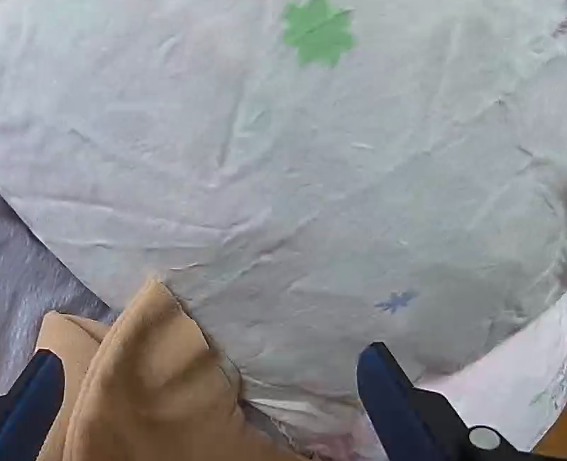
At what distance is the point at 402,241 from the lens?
19.8 cm

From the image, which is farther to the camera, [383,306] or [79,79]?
[383,306]

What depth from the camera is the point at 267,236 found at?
0.177m

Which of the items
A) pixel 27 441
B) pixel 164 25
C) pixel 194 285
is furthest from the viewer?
pixel 194 285

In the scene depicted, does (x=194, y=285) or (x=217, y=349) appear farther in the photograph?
(x=217, y=349)

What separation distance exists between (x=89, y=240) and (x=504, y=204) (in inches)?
7.96

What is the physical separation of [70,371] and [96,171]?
0.078 m

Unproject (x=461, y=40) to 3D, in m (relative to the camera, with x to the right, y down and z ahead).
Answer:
(0.073, -0.073, 0.151)

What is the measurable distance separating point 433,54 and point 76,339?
17.7 cm

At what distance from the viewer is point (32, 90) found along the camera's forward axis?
13.2cm

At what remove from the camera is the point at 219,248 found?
7.07 inches

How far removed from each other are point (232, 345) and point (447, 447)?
0.170 meters

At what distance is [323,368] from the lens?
269 mm

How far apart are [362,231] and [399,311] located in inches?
2.96

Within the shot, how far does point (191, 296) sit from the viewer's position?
7.91 inches

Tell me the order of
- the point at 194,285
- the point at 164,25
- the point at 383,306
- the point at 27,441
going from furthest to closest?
the point at 383,306
the point at 194,285
the point at 164,25
the point at 27,441

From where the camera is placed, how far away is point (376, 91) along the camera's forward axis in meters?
0.150

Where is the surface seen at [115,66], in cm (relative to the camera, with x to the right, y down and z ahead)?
(-5.4, -5.4, 12.9)

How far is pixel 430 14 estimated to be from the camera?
14.2 centimetres

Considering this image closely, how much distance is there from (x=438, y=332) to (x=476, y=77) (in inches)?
6.96

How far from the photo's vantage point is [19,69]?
4.99 inches

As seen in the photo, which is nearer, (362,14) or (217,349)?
(362,14)

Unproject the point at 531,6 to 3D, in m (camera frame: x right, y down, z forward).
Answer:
(0.117, -0.099, 0.156)
